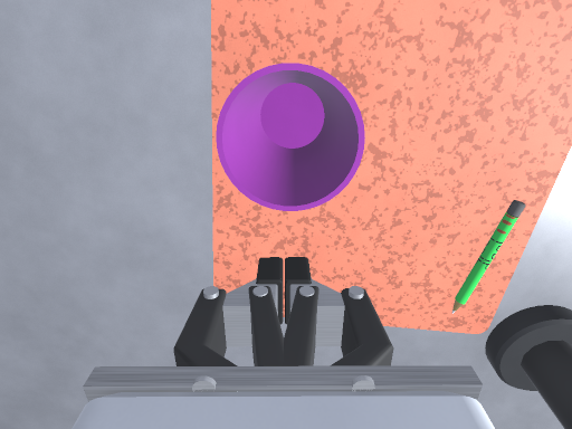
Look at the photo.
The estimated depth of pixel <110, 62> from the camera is 9.0 inches.
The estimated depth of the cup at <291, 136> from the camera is 9.5 inches.
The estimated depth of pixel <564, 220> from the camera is 10.6 inches.
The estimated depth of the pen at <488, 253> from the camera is 10.8 inches.
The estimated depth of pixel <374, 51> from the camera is 8.7 inches.
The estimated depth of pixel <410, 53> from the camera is 8.7 inches.
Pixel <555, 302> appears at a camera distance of 12.0 inches.
